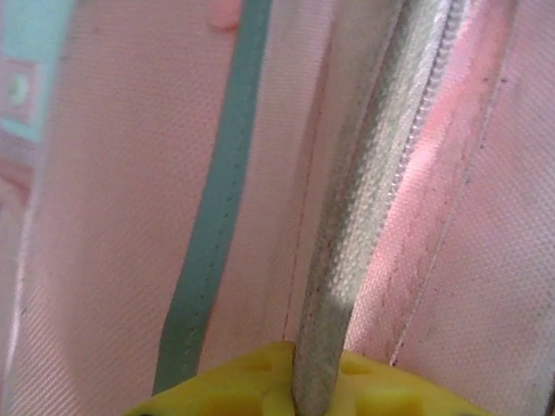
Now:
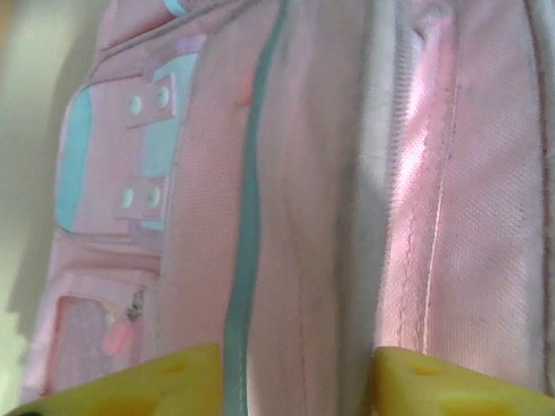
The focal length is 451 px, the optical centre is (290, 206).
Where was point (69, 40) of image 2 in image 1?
out of view
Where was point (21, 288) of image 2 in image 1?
out of view
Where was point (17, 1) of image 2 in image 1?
out of view
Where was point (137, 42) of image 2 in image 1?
out of view
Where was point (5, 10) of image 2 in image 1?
out of view
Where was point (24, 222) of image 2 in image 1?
out of view
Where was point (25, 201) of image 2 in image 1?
out of view
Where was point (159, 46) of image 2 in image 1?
out of view
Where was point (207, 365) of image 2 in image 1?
on the gripper
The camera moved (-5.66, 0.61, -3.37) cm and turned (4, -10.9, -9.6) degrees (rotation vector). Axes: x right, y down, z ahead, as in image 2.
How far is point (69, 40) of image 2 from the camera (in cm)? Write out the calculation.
Same point in image 1: out of view, so can't triangulate
Estimated depth ~ 38.9 cm
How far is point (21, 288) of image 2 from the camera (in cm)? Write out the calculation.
Same point in image 1: out of view, so can't triangulate
Estimated depth ~ 39.9 cm
